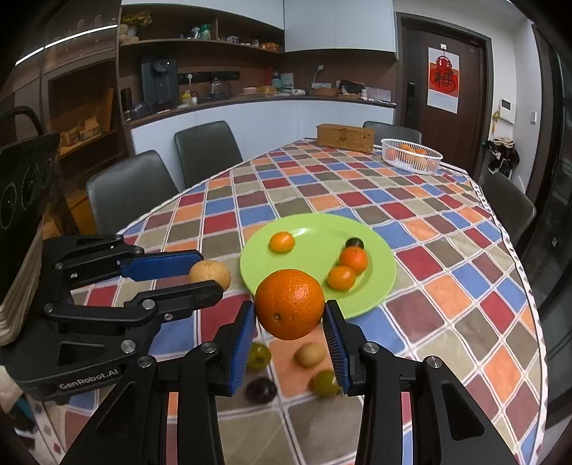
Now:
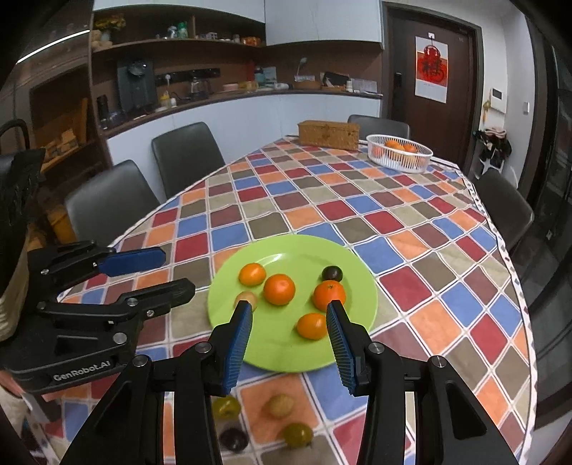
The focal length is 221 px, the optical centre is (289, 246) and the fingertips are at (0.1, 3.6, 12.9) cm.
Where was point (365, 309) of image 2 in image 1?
[385, 273]
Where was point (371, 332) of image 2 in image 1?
[391, 295]
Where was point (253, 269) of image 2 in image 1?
[283, 236]
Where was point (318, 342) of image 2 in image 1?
[346, 292]
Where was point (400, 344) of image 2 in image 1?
[417, 307]
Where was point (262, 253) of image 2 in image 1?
[289, 228]
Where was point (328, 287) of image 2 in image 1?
[353, 250]
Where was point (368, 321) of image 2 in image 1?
[387, 286]
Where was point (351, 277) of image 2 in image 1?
[371, 248]
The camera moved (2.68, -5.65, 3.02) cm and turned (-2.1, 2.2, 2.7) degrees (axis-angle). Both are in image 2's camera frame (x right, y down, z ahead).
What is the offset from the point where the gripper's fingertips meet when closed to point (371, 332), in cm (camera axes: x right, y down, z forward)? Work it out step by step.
In image 1: (391, 295)
Lens distortion: too large to triangulate
Depth ≈ 24.3 cm
Right of the camera ≈ 10.1 cm
Down from the camera ≈ 10.5 cm
Offset = (right, down, depth) - fingertips = (10.1, 10.5, 24.3) - (0.1, 3.6, 12.9) = (10.0, 6.9, 11.4) cm
Between the fingers? no
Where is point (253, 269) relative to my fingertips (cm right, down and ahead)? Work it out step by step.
In image 1: (283, 236)
Lens distortion: small
With the camera's turn undone = (283, 236) rotated by (2.1, -2.2, -2.7) degrees = (274, 228)
Parallax in y = 228 - 269 = -41 px
Pixels from centre = 228 - 246 = -18 px
Depth = (focal length × move down - pixels from centre × move ahead) / parallax = (221 × (-5.65) - (-18) × 3.02) / (-41) = (-1248.65 - (-54.36)) / (-41) = -1194.29 / (-41) = 29.1 cm
Right of the camera = (x - centre x) × depth / focal length = (253 - 289) × 29.1 / 221 = -4.7 cm
Down from the camera = (y - centre y) × depth / focal length = (269 - 246) × 29.1 / 221 = 3.0 cm
Offset = (right, down, depth) - fingertips = (-4.7, 3.0, 29.1) - (0.1, 3.6, 12.9) = (-4.8, -0.6, 16.2) cm
Between the fingers? no
